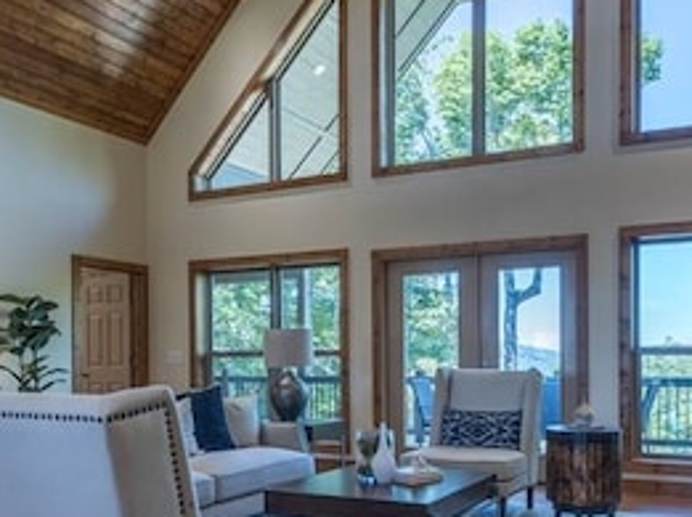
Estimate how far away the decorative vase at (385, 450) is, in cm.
389.1
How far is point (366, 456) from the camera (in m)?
3.986
